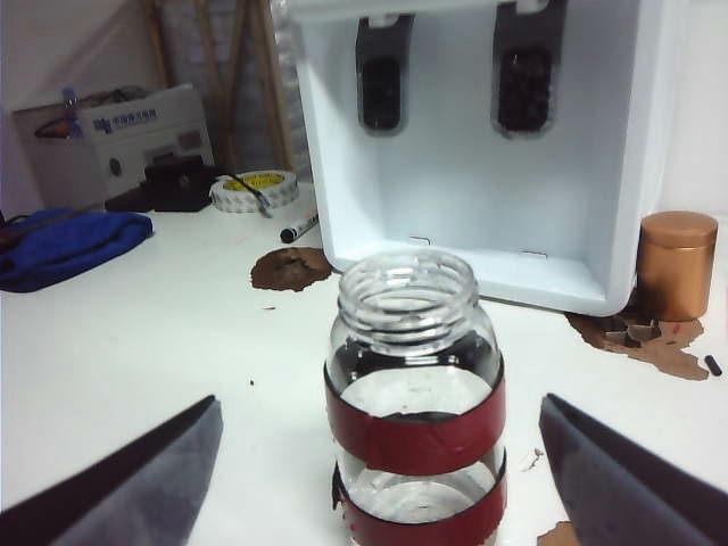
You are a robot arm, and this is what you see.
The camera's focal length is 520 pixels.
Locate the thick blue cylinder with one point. This photo doesn't show any thick blue cylinder.
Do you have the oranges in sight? No
